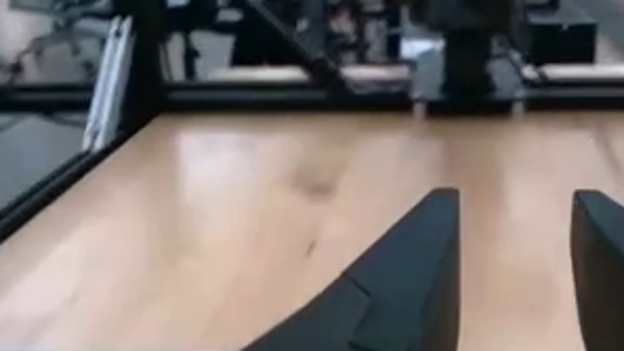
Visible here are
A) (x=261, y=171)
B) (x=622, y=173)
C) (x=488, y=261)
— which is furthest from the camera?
(x=261, y=171)

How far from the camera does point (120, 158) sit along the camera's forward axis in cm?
67.7

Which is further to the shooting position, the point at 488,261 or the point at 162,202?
the point at 162,202

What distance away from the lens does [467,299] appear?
0.421 m

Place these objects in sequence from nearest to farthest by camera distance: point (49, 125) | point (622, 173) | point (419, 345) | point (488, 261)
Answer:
1. point (419, 345)
2. point (488, 261)
3. point (622, 173)
4. point (49, 125)

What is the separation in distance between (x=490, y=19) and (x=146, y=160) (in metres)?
0.338

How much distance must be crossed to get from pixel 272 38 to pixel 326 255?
34.8 centimetres

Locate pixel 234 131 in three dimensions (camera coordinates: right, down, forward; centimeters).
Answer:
(-7.5, -4.6, 72.0)

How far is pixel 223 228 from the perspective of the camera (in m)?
0.537

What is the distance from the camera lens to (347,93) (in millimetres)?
757

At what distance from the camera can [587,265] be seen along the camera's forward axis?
9.0cm

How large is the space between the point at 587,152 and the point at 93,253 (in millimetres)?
418

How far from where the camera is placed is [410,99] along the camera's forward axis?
744mm

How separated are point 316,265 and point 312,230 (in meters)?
0.051

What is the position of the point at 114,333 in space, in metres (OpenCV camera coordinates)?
(-0.110, 0.089, 0.432)

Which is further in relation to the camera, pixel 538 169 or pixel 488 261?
pixel 538 169

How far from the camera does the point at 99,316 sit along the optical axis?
449 millimetres

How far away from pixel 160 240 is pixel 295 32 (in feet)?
1.071

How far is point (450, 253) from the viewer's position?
0.085m

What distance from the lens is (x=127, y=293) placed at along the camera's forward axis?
47.0 centimetres

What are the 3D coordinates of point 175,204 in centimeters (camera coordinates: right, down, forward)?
(-10.4, 2.2, 57.8)

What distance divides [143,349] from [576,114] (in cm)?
49.0

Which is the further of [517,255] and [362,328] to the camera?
[517,255]
